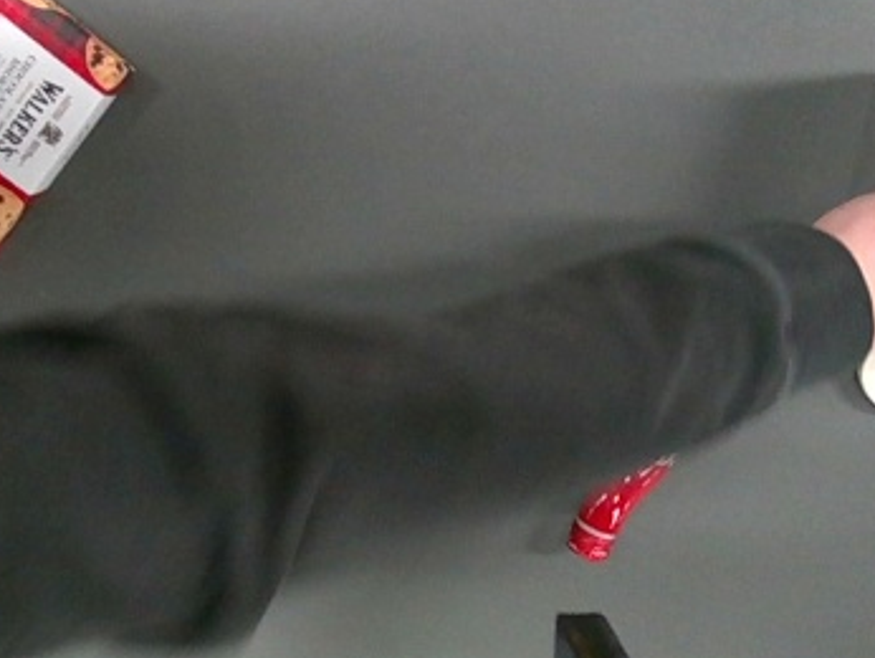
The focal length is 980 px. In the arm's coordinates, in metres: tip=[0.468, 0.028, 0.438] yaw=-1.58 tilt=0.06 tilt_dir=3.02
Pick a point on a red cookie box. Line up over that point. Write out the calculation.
Red cookie box: at (8, 107)
Going straight down, the gripper lands at: (299, 329)
Gap right in the image ≈ -0.158 m
Gap up in the image ≈ 0.076 m
Image right, in the arm's axes = (cos(yaw), sin(yaw)) = (cos(-1.58), sin(-1.58)) = (-0.009, -1.000)
Image up, in the arm's axes = (-sin(yaw), cos(yaw)) = (1.000, -0.009)
Move = gap right × image right + gap up × image up = -0.158 × (-0.009, -1.000) + 0.076 × (1.000, -0.009) = (0.077, 0.157) m
Target = tip + move = (0.468, 0.028) + (0.077, 0.157) = (0.545, 0.185) m
Length of the move = √(0.077² + 0.157²) = 0.175 m
Already lined up (within 0.02 m)? 0.175 ≥ 0.02, so no
